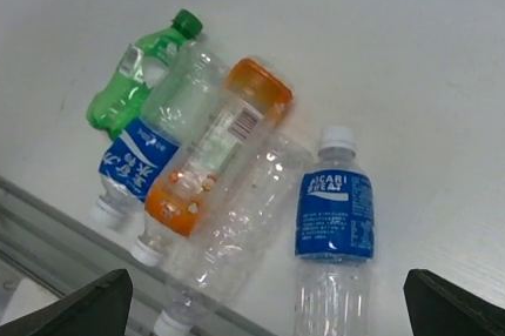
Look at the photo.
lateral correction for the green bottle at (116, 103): left: 15.8 cm
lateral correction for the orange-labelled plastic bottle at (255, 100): left: 1.1 cm
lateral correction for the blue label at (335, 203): right: 5.3 cm
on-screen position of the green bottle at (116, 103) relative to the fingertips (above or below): above
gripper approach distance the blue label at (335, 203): 16.1 cm
